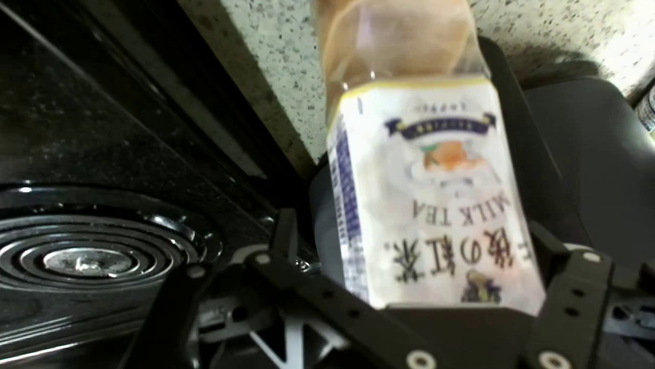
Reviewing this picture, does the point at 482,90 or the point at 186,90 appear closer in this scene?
the point at 482,90

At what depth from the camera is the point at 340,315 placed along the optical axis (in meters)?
0.085

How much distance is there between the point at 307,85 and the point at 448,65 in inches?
4.75

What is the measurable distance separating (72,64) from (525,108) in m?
0.196

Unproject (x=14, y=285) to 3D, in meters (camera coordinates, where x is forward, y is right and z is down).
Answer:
(0.276, -0.232, 0.073)

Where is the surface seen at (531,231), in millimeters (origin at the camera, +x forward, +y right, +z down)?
(136, 73, 17)

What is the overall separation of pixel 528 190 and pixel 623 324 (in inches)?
2.55

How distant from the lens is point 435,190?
126 millimetres

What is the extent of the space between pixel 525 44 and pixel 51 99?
26.4cm

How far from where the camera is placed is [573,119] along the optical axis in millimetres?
232

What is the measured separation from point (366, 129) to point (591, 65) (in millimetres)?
236

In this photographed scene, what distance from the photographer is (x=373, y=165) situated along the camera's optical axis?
13.2cm

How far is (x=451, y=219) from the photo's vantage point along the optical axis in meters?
0.123

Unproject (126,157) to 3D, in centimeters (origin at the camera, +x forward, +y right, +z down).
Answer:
(18.7, -10.2, -1.4)

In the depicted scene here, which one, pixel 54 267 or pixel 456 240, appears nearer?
pixel 456 240

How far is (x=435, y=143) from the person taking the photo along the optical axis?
0.129 m

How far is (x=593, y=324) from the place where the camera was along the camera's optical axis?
8.2cm

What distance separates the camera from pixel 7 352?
1.386ft

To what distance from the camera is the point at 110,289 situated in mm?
320

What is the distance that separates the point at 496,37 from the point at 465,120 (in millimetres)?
140

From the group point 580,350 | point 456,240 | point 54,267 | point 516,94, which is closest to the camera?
point 580,350

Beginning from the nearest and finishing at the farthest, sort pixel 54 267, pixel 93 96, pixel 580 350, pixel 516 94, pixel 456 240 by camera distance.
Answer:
pixel 580 350 < pixel 456 240 < pixel 93 96 < pixel 516 94 < pixel 54 267

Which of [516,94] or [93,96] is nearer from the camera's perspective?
[93,96]
